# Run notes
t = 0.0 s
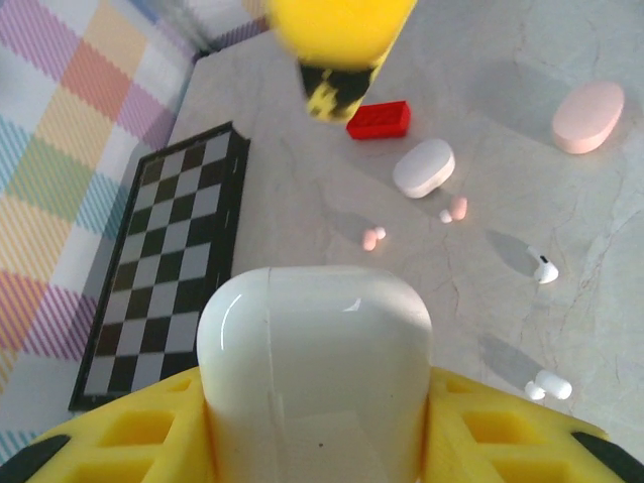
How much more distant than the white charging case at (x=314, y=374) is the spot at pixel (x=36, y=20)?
~463 mm.
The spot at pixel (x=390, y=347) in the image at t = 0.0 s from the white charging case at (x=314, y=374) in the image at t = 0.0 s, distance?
~13 mm.
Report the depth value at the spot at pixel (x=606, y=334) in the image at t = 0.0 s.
~270 mm.
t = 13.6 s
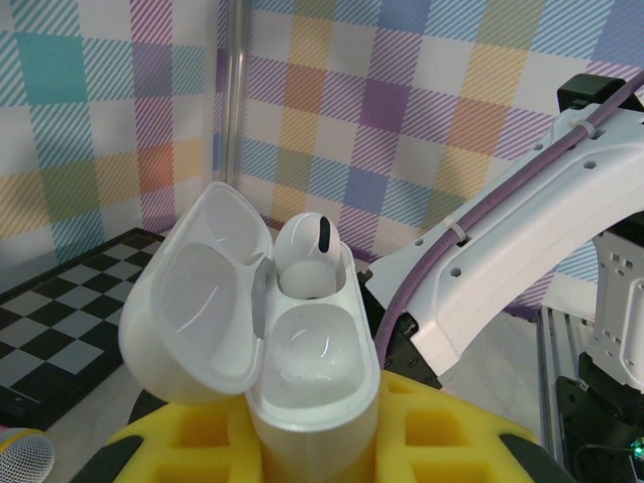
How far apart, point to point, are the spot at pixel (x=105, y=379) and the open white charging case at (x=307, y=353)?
~484 mm.
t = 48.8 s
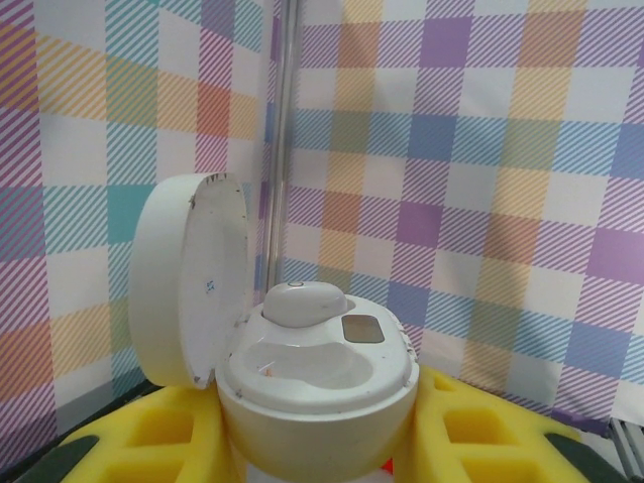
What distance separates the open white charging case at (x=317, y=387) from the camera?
~64 mm.
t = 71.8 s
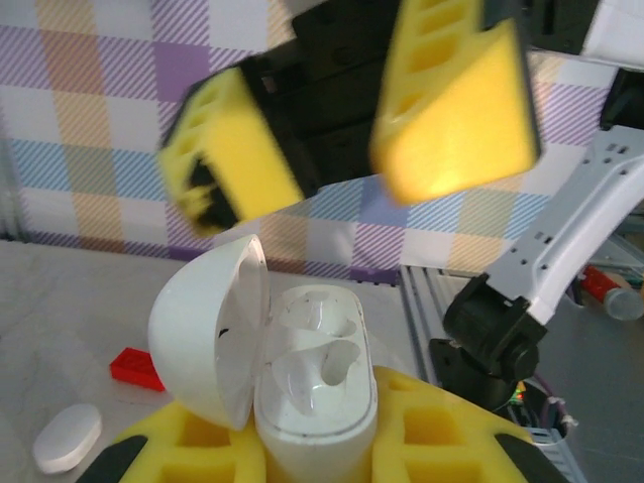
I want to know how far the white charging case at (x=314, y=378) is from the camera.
~64 mm.
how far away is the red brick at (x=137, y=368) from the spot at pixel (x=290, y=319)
~411 mm.
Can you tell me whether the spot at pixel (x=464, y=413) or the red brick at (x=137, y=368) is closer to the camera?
The spot at pixel (x=464, y=413).
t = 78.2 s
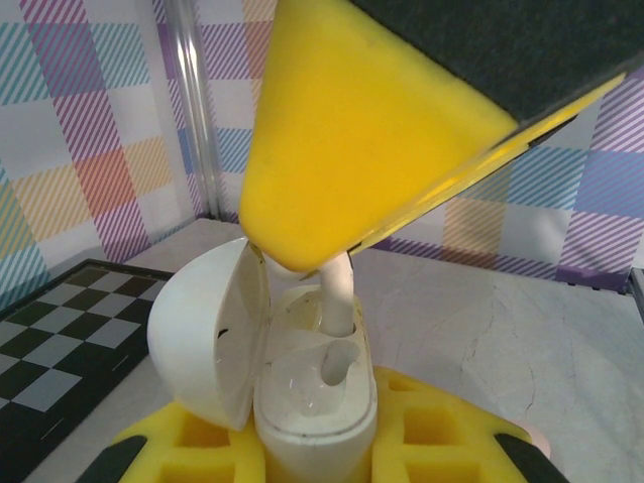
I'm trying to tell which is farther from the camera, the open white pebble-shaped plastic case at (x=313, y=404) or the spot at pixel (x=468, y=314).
The spot at pixel (x=468, y=314).
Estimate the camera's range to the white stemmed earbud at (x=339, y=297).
~75 mm.
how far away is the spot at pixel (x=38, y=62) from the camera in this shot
~503 mm.
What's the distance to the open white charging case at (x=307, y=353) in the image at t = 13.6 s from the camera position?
~64 mm.
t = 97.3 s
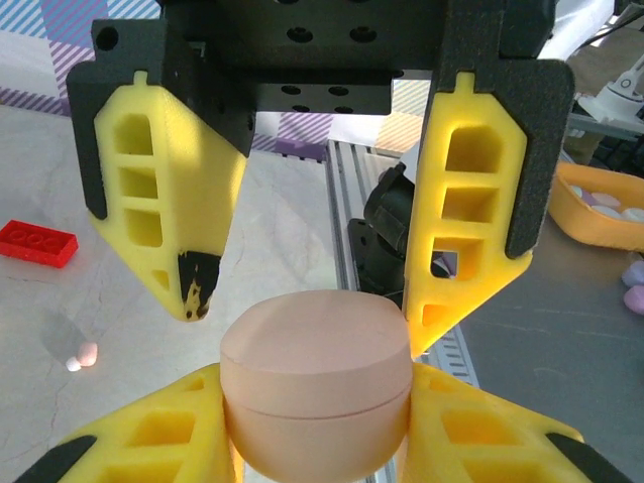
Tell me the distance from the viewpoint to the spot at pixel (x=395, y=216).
~386 mm.
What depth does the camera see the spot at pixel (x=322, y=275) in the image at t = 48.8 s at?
~942 mm.
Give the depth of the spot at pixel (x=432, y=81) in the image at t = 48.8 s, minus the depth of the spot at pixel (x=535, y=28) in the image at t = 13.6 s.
147 mm.
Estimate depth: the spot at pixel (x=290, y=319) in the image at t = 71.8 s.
~82 mm.
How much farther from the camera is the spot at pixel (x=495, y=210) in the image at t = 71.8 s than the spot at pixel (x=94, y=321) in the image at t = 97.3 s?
334 mm.
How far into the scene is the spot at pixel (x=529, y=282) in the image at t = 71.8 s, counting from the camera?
~368 mm.
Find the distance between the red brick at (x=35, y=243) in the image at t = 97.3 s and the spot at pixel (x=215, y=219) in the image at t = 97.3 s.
~353 mm.
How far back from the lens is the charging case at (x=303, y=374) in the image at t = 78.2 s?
~64 mm.
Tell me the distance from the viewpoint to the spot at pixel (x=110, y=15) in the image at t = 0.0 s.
~623 mm.
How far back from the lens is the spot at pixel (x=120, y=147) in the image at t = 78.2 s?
~631 mm.
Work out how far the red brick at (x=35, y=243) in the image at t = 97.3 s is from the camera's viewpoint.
~377 mm.
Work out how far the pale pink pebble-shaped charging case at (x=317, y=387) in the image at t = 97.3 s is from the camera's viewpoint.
~63 mm.
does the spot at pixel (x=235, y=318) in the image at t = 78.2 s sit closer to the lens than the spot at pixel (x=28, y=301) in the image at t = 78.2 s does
Yep.
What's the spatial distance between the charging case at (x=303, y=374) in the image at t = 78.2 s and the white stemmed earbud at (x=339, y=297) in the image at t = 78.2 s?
~17 mm.
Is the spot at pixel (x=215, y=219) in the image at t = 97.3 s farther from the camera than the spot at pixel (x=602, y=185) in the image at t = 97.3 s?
Nope.
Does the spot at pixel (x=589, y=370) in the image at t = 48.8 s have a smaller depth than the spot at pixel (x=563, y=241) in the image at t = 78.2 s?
Nope.
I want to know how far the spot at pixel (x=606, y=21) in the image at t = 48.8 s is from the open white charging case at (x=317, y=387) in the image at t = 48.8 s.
~847 mm.
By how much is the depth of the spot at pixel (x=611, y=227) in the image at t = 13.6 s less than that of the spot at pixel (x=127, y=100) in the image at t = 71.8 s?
322 mm.
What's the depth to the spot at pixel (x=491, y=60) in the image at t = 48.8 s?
~731 mm.
